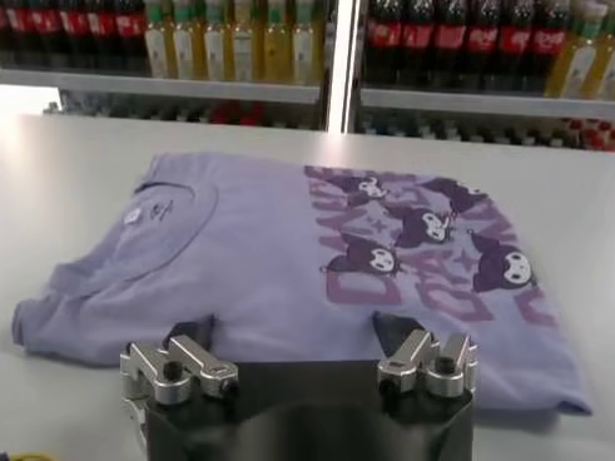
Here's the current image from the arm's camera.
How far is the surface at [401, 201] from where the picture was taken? Close to 33.7 centimetres.
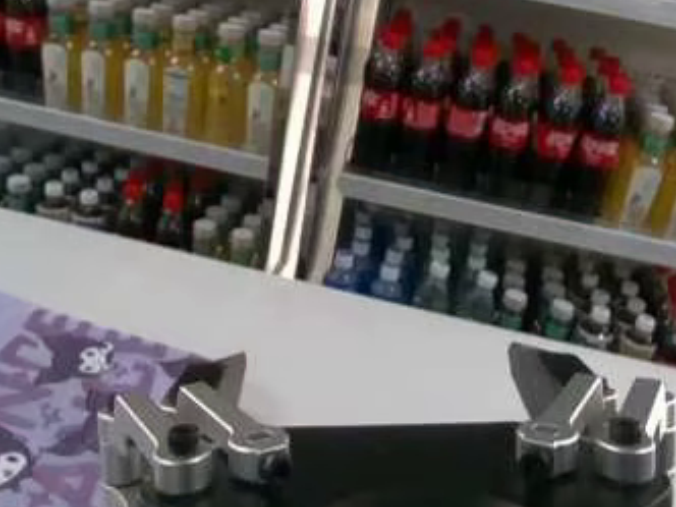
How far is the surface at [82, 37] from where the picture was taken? Close to 114.4 centimetres.
